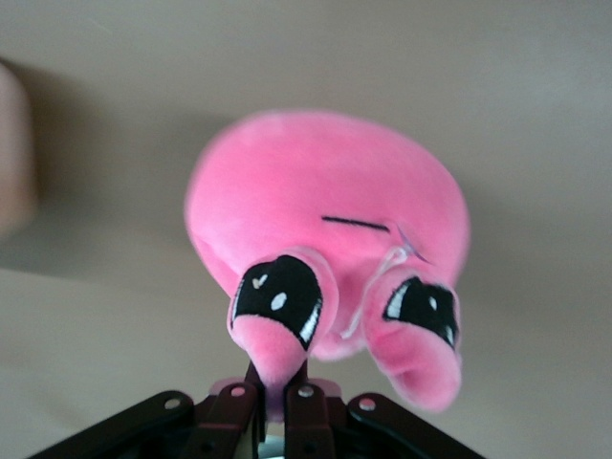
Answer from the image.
- Which is at a greater distance from the camera, the surface at (277, 331) or the surface at (382, 207)?
- the surface at (382, 207)
- From where the camera sits, does the surface at (401, 328) lie nearer than the toy at pixel (330, 220)?
- yes
- How far does the camera sit from the surface at (542, 244)?
- 45.2 centimetres
